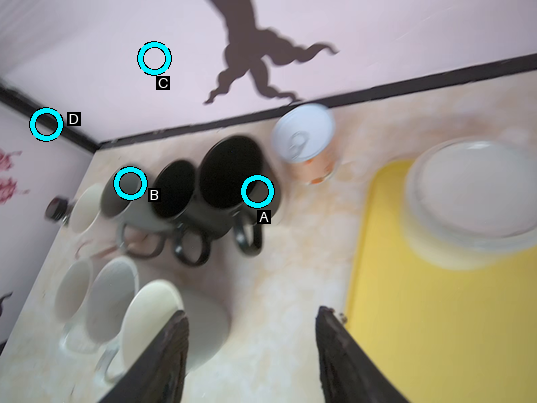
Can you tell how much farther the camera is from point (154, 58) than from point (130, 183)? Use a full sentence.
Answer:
Subtracting the depth of point (130, 183) from that of point (154, 58) gives 4.9 centimeters.
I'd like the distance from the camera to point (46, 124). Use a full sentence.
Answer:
The camera sees point (46, 124) at a depth of 53.8 centimeters.
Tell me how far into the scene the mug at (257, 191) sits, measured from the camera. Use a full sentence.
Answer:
Seen from the camera, the mug at (257, 191) lies at a depth of 22.1 centimeters.
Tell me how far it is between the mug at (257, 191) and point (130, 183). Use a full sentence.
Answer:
The vector from the mug at (257, 191) to point (130, 183) has a length of 22.1 centimeters.
